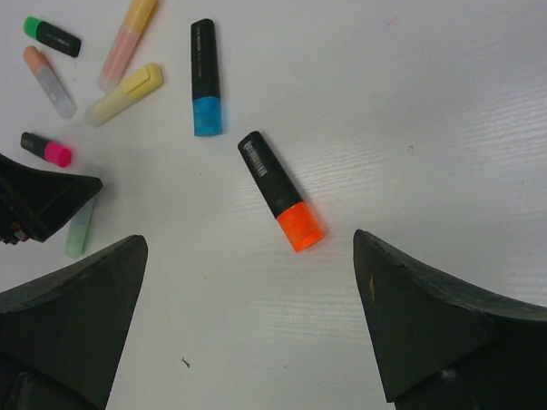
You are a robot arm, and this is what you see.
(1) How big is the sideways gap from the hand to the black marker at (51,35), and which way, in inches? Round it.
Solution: 10 inches to the left
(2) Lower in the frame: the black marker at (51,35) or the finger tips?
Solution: The finger tips
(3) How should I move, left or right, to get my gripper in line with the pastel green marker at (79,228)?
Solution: Left
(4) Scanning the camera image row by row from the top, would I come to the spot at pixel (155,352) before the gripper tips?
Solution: No
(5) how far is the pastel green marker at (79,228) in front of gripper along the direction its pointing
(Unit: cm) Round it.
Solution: 16 centimeters
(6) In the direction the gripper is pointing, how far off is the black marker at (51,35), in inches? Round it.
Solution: 14 inches
